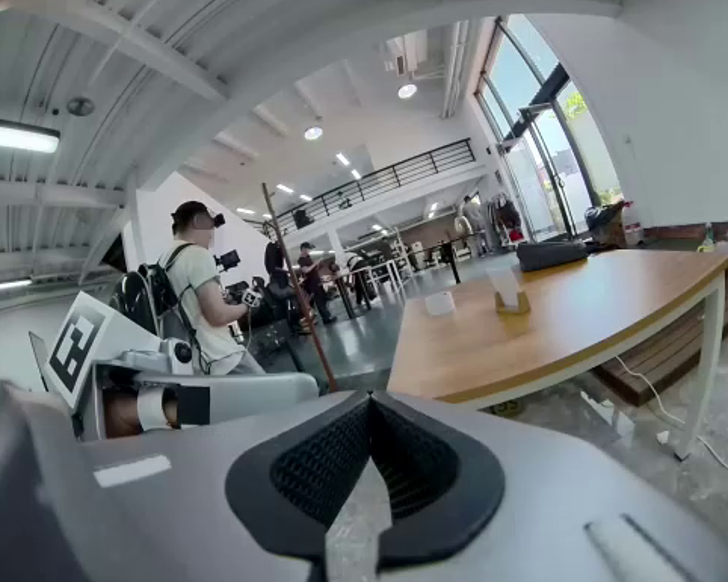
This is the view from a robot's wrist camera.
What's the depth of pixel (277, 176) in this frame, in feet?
20.7 ft
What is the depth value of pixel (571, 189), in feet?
8.8 ft
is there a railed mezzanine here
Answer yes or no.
yes
